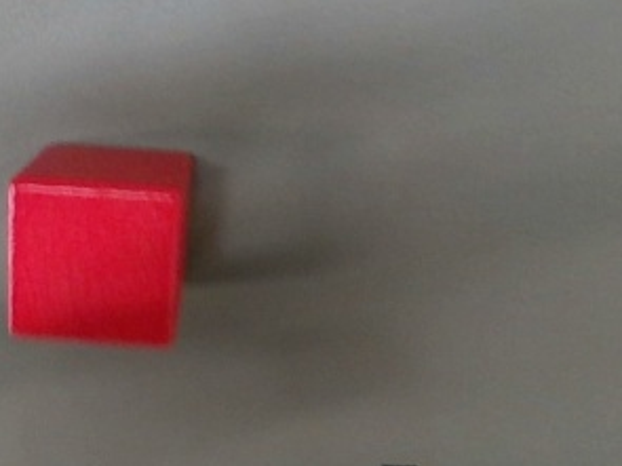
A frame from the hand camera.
Judging from the image, how far is point [391, 68] from point [323, 262]?
[A] 124mm
[B] 70mm
B
What is the true 3D distance from point [55, 405] to point [150, 355]?
[A] 15mm
[B] 25mm
[C] 41mm
[D] 68mm
C
Give me the depth of point [87, 329].
[A] 780mm
[B] 351mm
[C] 523mm
[D] 235mm
D
